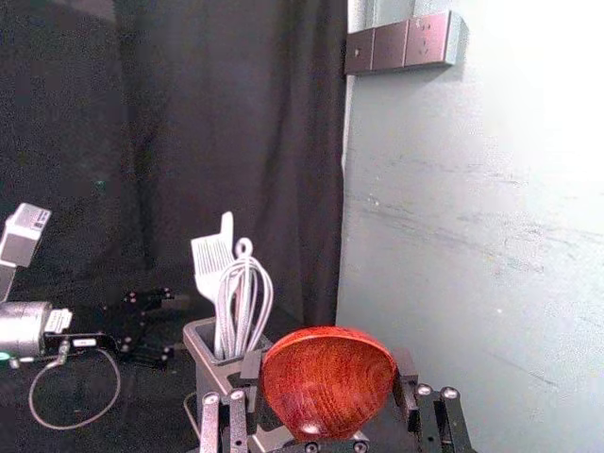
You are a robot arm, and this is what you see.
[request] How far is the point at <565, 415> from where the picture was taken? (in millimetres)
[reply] Approx. 619 millimetres
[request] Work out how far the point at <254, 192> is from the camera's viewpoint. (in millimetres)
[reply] Approx. 927 millimetres
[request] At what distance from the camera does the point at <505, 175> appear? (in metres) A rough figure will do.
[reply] Approx. 0.65 metres
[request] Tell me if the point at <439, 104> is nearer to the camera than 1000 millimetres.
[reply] Yes
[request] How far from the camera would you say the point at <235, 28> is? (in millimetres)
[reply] Approx. 796 millimetres
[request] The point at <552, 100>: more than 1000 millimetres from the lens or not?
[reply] No
